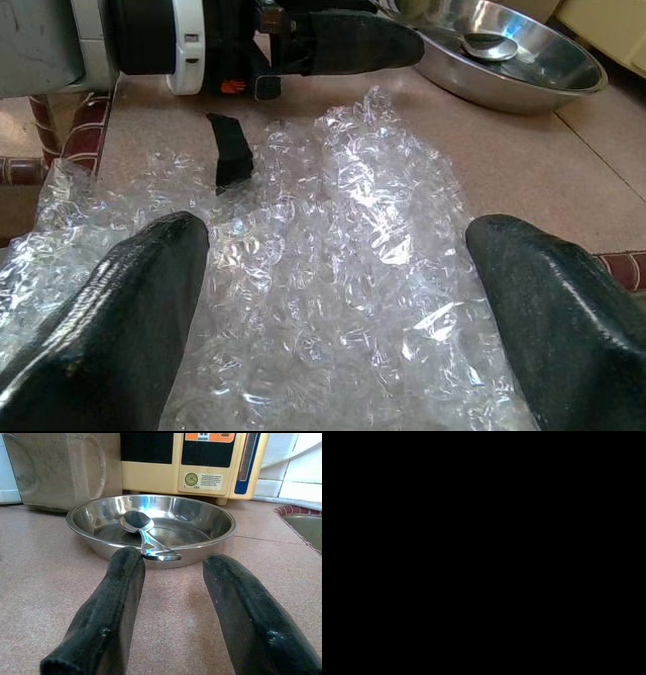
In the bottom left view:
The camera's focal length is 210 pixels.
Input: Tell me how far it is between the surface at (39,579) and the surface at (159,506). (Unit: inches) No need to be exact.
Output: About 6 in
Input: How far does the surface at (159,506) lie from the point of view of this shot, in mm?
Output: About 256 mm
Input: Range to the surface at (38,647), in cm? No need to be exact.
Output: About 10 cm
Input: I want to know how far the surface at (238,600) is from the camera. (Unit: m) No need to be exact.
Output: About 0.07 m
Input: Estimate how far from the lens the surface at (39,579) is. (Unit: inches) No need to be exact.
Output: About 6 in
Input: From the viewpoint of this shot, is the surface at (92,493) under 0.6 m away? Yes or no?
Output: Yes
